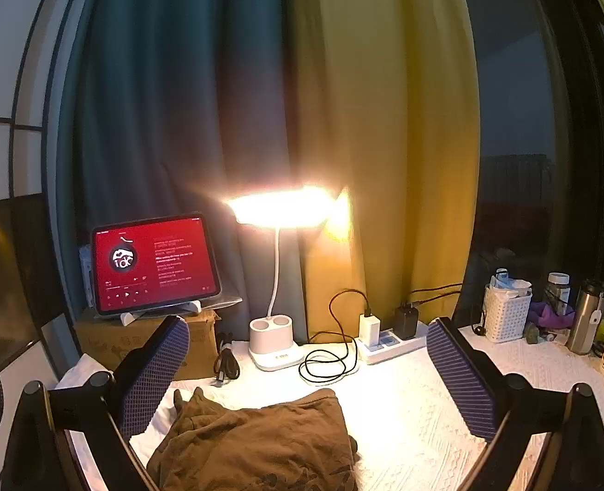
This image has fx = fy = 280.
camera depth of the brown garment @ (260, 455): 11 inches.
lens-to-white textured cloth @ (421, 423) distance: 14 inches.
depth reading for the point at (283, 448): 11 inches.
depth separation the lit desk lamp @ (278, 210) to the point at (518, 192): 9 inches.
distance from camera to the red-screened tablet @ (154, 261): 18 inches.
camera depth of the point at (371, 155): 19 inches.
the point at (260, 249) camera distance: 21 inches.
